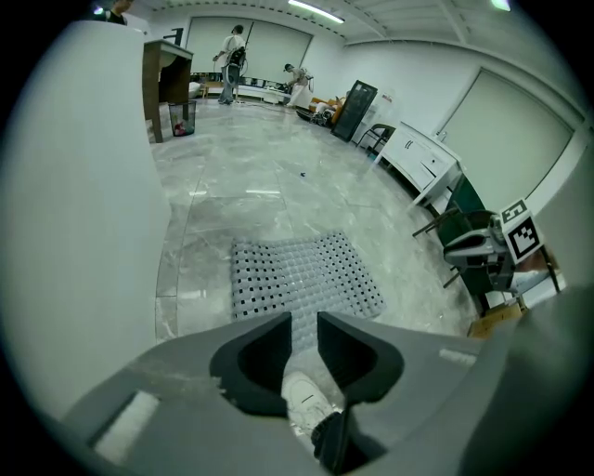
What distance is the bath mat at pixel (302, 276) from the camera at? Answer in a sentence.
The depth of the bath mat at pixel (302, 276) is 0.448m.
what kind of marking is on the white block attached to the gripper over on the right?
it has black and white square markers on it, like printed tracking tags.
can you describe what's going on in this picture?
it's a fisheye view of a bright room with a shiny marble-look floor, with a gripper's dark jaws at the bottom and a grey mat with holes lying on the floor ahead. there's furniture along the sides, including a white cabinet and some chairs on the right. a few people are at the far end, and another gripper-like device with a marker block is on the right.
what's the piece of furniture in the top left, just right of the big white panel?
a brown wooden desk
